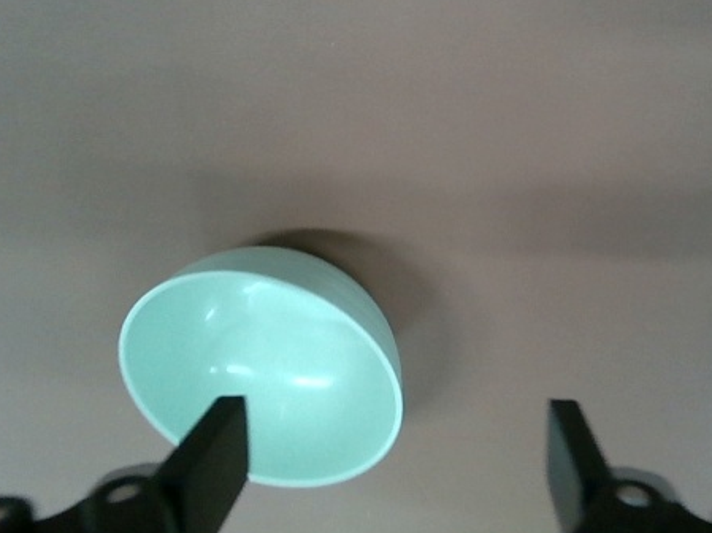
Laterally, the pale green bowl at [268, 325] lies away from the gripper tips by 8.0 cm to the left.
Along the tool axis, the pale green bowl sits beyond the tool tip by 15.7 cm.
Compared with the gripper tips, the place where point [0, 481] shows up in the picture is lower.
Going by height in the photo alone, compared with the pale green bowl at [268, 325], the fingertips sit lower.
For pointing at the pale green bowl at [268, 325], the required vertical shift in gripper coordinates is down.
